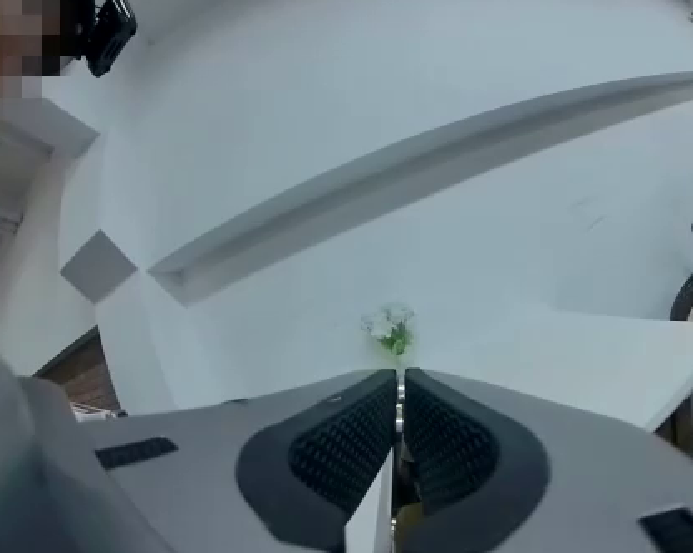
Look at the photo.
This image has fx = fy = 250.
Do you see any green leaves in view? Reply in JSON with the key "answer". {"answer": "yes"}
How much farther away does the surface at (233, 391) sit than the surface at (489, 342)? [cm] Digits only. 21.6
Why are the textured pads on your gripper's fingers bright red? The textured pads on the gripper's fingers are black, not bright red.
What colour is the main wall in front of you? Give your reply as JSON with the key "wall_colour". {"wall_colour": "white"}
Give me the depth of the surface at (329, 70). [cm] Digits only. 81.7
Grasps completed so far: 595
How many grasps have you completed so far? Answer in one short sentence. I have completed 595 grasps so far.
